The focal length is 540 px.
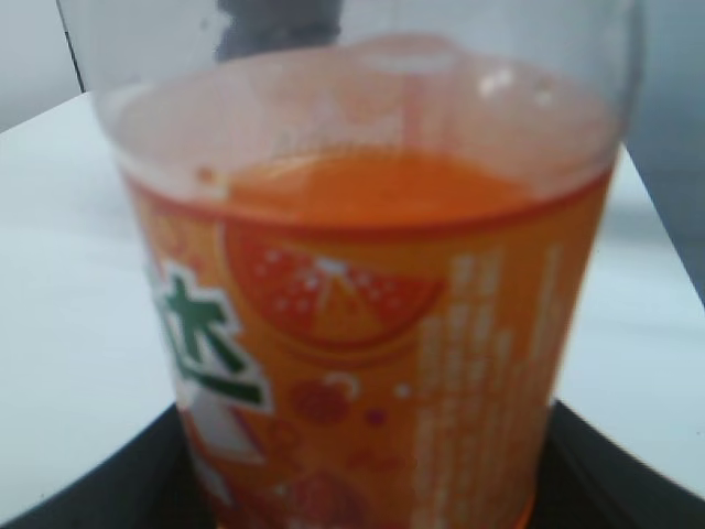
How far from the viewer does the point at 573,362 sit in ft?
0.83

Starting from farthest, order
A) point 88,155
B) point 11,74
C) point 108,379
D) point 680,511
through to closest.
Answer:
1. point 11,74
2. point 88,155
3. point 108,379
4. point 680,511

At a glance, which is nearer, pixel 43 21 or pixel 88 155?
pixel 88 155

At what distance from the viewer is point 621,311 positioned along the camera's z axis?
0.28 m

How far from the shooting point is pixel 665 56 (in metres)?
0.53

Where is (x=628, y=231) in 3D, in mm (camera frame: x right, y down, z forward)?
(175, -9, 347)

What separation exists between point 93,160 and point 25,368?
0.25 meters

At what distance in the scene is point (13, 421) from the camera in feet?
0.77

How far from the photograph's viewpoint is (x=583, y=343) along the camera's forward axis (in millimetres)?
265

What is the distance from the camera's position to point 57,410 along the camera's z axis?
0.24 meters

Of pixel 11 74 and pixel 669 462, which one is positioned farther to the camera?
pixel 11 74

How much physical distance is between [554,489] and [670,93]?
1.898 feet

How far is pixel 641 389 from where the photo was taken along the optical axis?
240 millimetres

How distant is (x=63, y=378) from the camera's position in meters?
0.25

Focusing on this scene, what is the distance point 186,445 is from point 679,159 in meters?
0.64

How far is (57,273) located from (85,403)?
0.12 meters

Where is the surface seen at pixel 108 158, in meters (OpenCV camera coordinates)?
(-0.209, -0.076, 0.467)
